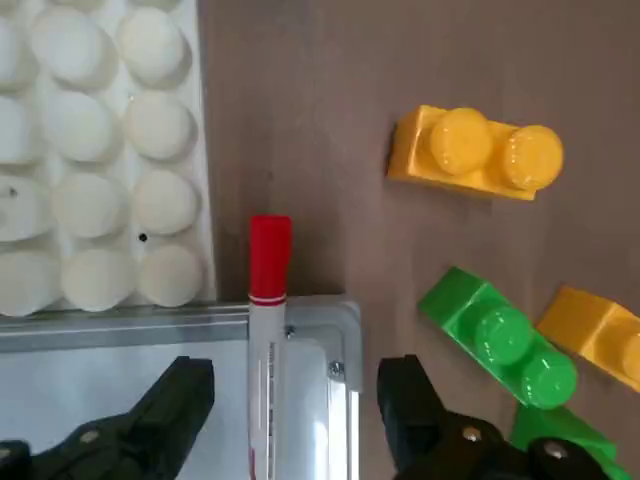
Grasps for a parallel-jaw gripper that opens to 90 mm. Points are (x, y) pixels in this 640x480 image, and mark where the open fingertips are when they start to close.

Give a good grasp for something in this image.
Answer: [[455, 372], [525, 297]]

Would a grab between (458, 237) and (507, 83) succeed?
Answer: Yes

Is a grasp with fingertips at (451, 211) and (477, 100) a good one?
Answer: Yes

